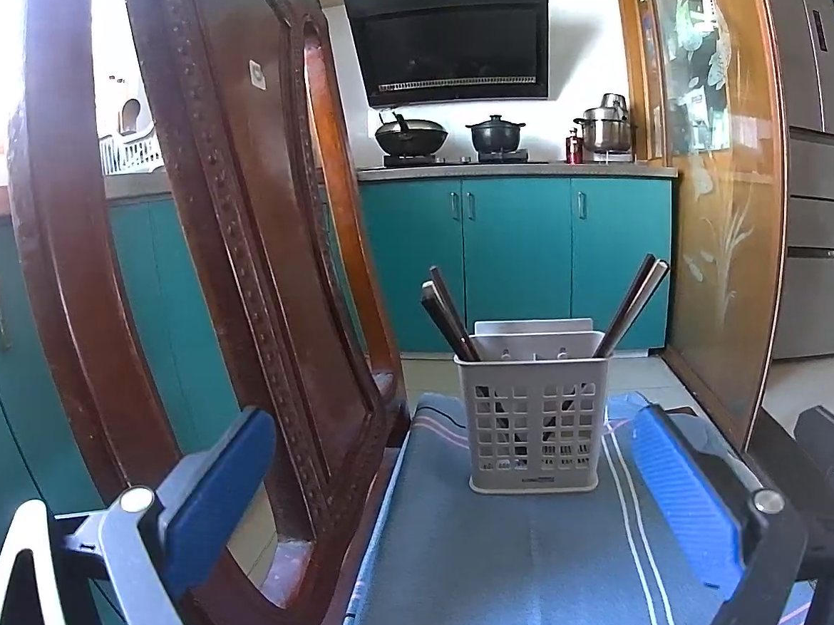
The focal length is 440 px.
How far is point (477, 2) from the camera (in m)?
1.581
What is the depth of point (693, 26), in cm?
116.6
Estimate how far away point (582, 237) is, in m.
1.589
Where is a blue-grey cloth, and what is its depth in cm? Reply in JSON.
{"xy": [505, 622], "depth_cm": 24.6}
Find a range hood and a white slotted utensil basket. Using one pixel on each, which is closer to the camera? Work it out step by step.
Range hood: pixel (453, 33), depth ~ 170.8 cm
White slotted utensil basket: pixel (536, 393), depth ~ 37.4 cm
Comparison: 37.4 < 170.8
Answer: white slotted utensil basket
